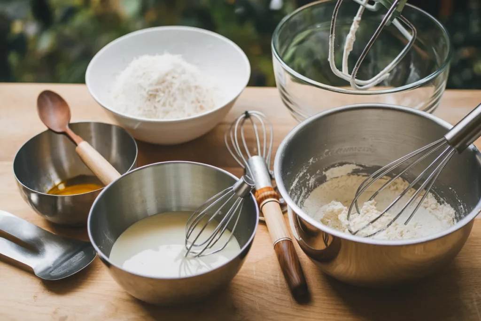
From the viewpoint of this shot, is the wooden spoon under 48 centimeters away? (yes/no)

No.

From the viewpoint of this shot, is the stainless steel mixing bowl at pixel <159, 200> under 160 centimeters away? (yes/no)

Yes.

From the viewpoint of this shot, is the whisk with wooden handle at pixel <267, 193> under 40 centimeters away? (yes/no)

No.

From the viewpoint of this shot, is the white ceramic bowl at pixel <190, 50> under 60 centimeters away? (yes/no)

No.

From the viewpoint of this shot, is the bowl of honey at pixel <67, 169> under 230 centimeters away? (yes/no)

Yes.

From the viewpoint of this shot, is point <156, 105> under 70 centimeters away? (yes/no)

No.

